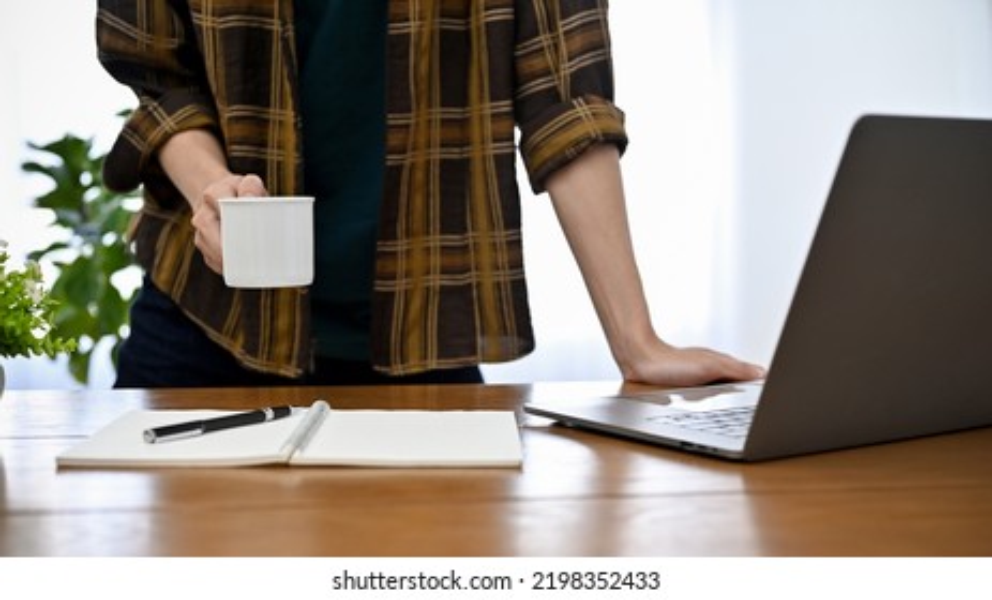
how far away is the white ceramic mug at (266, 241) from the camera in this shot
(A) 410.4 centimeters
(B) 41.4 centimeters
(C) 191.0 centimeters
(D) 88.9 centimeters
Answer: C
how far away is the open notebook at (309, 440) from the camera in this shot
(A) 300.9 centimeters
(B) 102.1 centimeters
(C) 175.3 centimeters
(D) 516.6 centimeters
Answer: C
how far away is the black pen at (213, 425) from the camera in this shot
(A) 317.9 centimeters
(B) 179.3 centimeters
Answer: B
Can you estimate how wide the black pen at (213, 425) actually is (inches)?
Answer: 0.4 inches
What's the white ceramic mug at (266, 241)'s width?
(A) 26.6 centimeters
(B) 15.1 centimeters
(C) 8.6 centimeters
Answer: C
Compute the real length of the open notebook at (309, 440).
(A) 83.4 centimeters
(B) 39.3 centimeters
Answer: B
